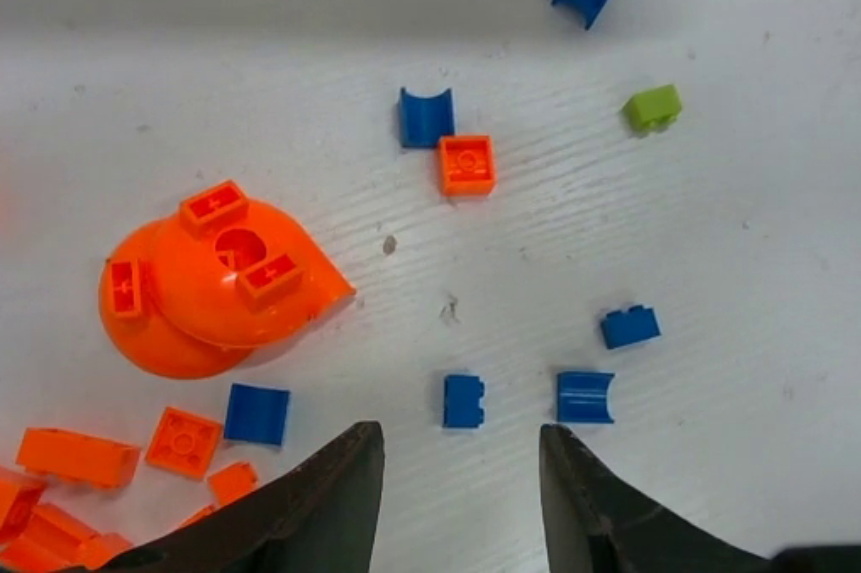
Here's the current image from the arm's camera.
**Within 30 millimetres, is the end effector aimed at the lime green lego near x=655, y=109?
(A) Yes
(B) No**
(B)

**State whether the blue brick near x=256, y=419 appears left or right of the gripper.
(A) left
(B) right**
(A)

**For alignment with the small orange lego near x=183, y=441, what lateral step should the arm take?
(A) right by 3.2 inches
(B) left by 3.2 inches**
(B)

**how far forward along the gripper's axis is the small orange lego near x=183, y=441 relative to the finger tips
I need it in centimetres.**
1.8 centimetres

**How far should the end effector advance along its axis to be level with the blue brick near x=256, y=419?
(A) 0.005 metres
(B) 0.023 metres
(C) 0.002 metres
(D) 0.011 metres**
(B)

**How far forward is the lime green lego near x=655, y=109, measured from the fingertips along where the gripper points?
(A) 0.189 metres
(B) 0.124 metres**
(B)

